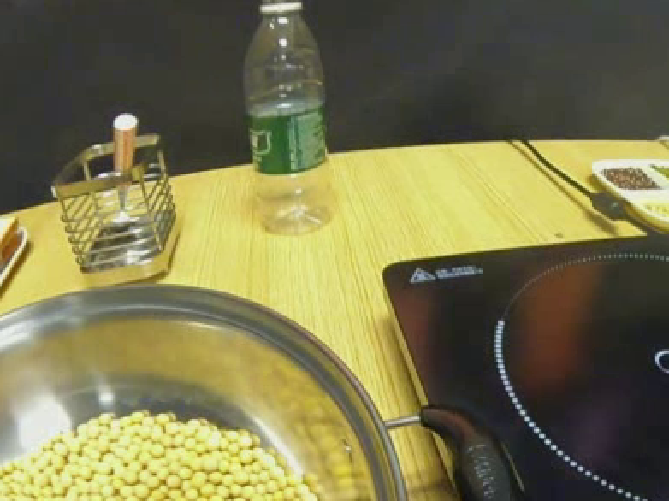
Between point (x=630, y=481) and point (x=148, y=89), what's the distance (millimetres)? Approx. 700 mm
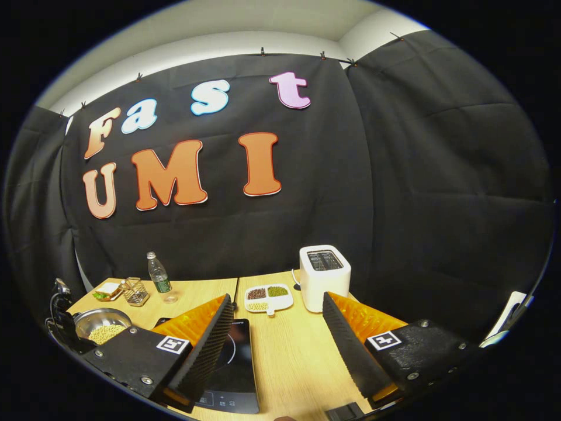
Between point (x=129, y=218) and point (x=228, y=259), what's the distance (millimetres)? Approx. 519 mm
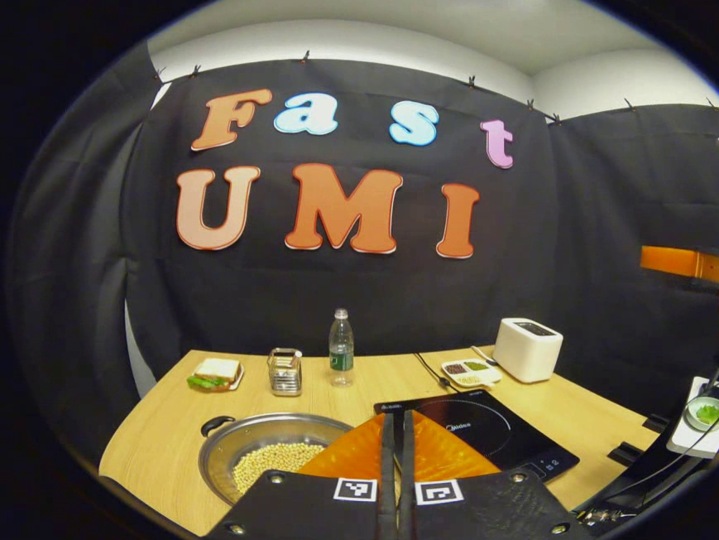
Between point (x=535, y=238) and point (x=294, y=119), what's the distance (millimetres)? Approx. 1140 mm
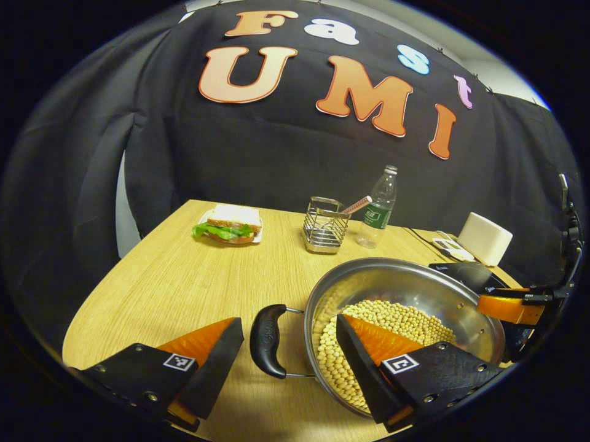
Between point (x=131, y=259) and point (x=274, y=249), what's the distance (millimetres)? Approx. 263 mm
